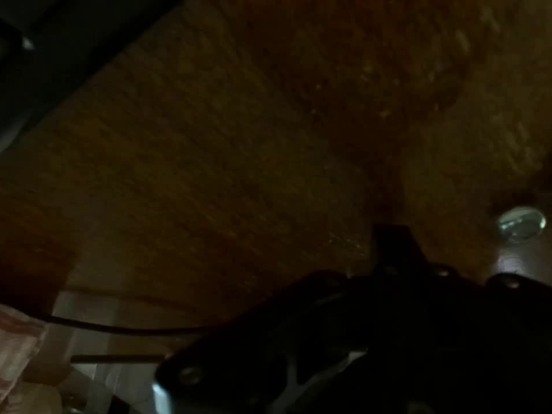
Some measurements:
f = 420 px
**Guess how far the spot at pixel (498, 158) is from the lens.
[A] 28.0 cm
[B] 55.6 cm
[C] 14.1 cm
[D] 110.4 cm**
[C]

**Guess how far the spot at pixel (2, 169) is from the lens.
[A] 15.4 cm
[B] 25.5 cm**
[A]

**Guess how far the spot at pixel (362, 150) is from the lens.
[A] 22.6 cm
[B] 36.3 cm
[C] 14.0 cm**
[C]

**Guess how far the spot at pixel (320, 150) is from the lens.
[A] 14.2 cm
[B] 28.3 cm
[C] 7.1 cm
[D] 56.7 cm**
[A]

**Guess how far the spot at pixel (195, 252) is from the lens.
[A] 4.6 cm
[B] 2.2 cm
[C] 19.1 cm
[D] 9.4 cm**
[C]

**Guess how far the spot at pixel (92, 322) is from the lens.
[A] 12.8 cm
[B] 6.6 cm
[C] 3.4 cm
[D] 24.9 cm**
[D]

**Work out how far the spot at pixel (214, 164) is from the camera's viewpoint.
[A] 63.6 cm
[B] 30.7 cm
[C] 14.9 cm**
[C]

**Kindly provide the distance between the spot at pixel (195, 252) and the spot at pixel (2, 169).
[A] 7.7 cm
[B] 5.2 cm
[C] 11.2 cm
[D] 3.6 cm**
[A]

